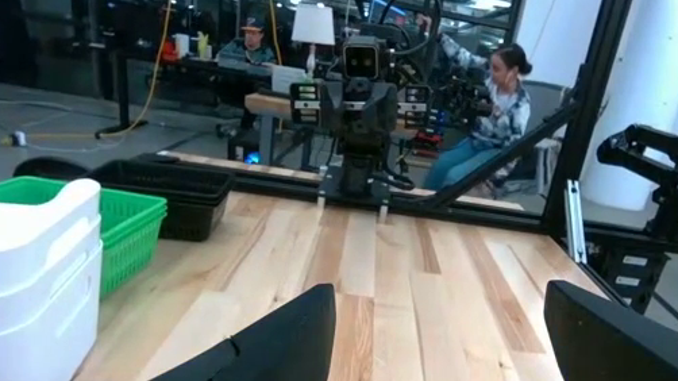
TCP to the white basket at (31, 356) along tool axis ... 121 mm
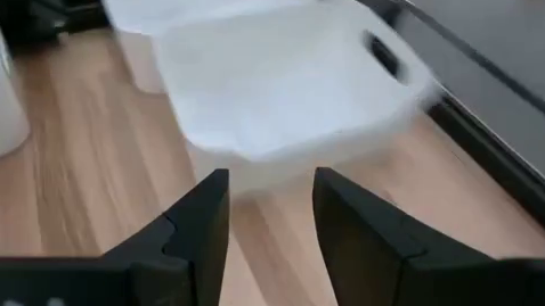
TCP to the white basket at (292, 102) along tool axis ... 261 mm
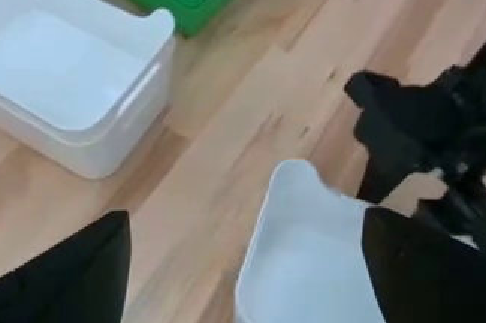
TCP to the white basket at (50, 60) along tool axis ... 393 mm
